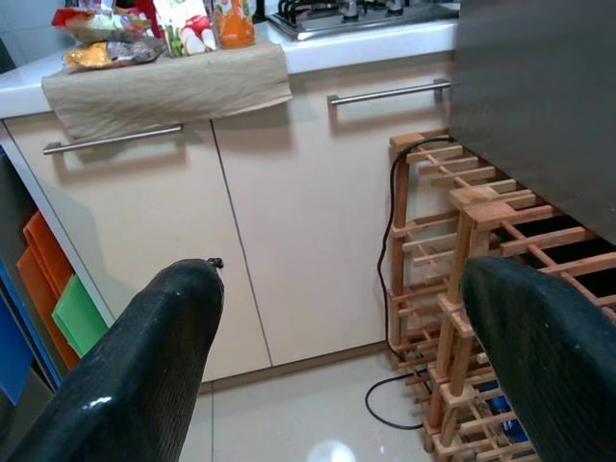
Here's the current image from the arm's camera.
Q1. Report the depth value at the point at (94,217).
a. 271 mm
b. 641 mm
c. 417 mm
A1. b

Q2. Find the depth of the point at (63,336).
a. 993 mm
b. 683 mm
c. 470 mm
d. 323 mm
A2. b

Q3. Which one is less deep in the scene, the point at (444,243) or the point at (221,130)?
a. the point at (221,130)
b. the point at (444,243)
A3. a

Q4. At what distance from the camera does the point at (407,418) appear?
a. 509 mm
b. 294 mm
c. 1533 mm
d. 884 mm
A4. d

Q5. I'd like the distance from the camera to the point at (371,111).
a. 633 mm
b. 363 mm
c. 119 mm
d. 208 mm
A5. a

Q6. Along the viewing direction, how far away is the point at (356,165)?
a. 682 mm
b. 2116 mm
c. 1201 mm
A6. a

